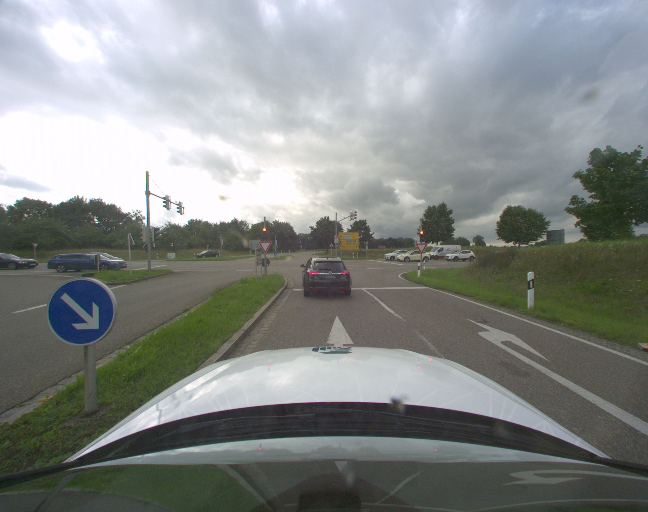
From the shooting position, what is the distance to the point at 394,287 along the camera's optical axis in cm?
1127

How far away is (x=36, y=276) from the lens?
1713 centimetres

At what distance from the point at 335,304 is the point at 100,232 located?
6582 centimetres

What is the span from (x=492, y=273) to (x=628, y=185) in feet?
28.4

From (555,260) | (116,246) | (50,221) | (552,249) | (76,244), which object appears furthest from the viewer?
(116,246)

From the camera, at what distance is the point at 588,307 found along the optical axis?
6.73 metres

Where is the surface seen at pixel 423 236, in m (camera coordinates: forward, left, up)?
(51.99, -20.32, 3.91)

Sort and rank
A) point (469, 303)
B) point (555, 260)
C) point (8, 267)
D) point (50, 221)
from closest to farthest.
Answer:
point (469, 303), point (555, 260), point (8, 267), point (50, 221)

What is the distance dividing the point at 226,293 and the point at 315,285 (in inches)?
115

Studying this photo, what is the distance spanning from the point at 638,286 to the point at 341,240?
34419 millimetres

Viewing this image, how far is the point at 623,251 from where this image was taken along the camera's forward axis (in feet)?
27.2

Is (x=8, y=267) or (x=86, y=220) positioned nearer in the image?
(x=8, y=267)

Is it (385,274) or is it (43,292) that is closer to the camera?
(43,292)

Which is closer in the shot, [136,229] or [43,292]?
[43,292]

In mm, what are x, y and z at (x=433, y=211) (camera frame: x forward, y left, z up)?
(51084, -22083, 8943)

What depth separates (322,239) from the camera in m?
69.1

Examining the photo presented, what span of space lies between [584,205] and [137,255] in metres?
58.8

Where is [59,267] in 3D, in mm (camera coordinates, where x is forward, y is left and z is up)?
(19111, 21215, -1042)

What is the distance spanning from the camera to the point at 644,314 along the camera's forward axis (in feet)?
18.4

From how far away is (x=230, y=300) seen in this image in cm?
721

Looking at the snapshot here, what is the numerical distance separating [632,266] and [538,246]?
239 inches

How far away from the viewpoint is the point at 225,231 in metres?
78.9

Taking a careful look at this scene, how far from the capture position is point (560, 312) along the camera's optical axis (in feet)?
19.4
